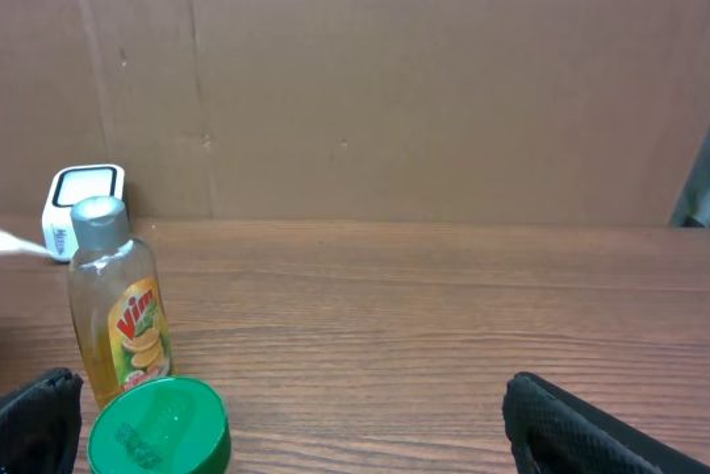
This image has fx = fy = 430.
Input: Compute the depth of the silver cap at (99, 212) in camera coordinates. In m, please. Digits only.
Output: 0.252
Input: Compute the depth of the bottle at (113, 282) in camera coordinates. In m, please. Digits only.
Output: 0.262
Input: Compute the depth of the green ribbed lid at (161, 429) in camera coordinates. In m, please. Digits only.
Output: 0.206
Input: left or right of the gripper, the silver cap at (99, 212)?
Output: left
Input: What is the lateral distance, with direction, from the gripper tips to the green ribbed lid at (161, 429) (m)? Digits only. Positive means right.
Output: -0.069
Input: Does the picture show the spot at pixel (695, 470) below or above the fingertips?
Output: below
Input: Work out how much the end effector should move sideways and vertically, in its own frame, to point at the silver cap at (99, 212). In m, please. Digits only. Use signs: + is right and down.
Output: [-0.121, +0.021]
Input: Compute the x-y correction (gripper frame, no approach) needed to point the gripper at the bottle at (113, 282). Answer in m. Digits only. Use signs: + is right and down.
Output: [-0.116, +0.064]
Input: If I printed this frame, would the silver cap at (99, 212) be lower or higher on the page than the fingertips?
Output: higher
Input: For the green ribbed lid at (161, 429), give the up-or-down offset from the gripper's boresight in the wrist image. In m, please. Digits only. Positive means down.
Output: +0.101
